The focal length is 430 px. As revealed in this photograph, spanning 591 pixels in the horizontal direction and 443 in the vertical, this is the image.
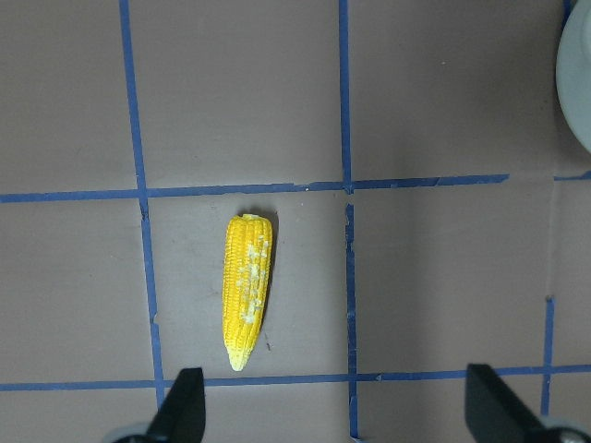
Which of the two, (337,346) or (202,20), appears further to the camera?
(337,346)

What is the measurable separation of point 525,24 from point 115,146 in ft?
1.567

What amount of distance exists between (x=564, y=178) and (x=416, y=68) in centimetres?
21.4

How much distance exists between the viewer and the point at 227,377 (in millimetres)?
535

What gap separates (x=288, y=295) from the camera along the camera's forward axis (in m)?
0.519

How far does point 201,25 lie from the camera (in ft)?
1.544

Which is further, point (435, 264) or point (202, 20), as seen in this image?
point (435, 264)

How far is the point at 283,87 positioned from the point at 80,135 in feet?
0.780

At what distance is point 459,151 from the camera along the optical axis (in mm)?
490

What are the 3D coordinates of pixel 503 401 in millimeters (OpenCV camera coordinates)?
(57, 49, 119)

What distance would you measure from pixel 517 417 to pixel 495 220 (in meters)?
0.432

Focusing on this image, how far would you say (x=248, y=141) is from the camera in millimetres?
490

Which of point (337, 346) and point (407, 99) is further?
point (337, 346)

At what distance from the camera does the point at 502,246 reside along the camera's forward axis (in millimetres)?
507

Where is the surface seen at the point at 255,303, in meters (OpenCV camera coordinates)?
(-0.048, 0.090, 0.480)

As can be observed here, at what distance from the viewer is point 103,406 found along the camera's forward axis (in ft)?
1.776

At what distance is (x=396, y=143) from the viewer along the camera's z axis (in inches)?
19.26

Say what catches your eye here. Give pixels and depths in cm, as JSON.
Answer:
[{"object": "corn", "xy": [247, 291], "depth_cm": 47.3}]
